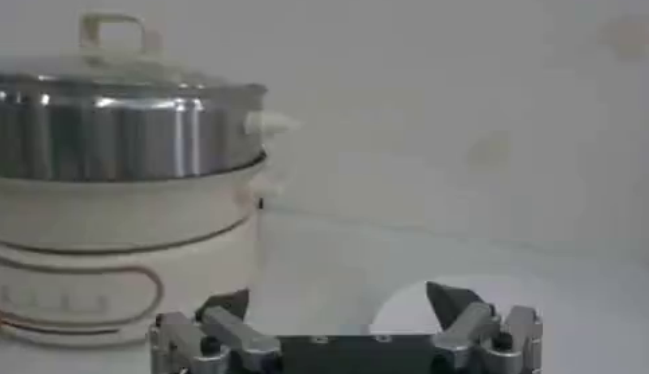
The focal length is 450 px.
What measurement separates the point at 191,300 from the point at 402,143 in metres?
0.421

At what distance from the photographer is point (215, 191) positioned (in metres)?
0.400

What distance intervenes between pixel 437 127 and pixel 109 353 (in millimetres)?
527

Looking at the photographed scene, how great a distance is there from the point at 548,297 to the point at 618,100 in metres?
0.310

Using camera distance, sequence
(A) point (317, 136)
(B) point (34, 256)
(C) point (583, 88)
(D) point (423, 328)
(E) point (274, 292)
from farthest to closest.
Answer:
1. (A) point (317, 136)
2. (C) point (583, 88)
3. (E) point (274, 292)
4. (D) point (423, 328)
5. (B) point (34, 256)

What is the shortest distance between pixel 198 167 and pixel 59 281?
0.478 feet

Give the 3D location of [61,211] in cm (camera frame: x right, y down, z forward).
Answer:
(-20.8, 2.0, 34.7)

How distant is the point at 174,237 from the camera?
0.389m

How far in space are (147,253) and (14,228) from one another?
4.10 inches

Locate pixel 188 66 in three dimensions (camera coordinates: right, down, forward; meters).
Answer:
(-0.235, -0.208, 0.770)

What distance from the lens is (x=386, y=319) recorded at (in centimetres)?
42.3

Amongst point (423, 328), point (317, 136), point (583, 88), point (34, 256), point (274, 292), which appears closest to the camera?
point (34, 256)

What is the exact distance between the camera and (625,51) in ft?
1.963

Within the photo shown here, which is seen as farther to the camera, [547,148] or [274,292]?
[547,148]

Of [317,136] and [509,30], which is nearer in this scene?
[509,30]

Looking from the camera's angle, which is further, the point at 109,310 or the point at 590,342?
the point at 590,342

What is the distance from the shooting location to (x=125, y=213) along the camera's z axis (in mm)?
359

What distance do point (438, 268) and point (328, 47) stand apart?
37.4cm

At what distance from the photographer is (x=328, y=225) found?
732 mm

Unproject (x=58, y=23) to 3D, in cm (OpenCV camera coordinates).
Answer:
(-48.8, -29.9, 81.0)

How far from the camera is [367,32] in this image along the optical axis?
680 millimetres

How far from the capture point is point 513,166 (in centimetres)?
67.0

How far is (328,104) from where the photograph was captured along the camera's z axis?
0.721 meters
